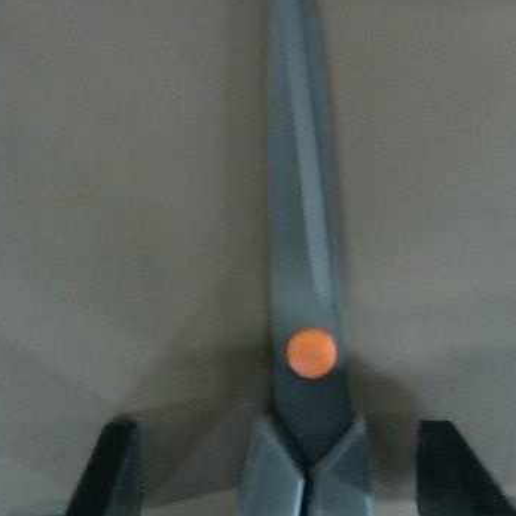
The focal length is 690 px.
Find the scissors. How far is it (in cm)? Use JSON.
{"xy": [307, 506], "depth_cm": 14.4}
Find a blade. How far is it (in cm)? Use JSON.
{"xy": [314, 409], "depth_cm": 14.2}
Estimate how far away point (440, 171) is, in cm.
14.2
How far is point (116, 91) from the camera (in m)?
0.137
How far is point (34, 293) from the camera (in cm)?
14.2
